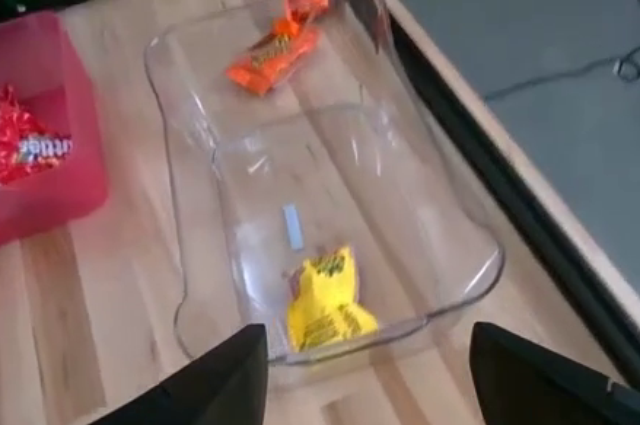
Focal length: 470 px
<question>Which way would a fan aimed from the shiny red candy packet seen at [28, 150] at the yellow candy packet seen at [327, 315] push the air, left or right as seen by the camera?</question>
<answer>Right.</answer>
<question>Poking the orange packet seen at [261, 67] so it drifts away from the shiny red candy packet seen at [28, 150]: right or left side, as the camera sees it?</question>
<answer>Left.</answer>
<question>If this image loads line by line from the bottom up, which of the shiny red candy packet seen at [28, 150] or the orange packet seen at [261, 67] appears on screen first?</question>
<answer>The shiny red candy packet.</answer>
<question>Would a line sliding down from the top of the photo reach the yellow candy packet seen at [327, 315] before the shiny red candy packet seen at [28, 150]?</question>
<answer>No.</answer>
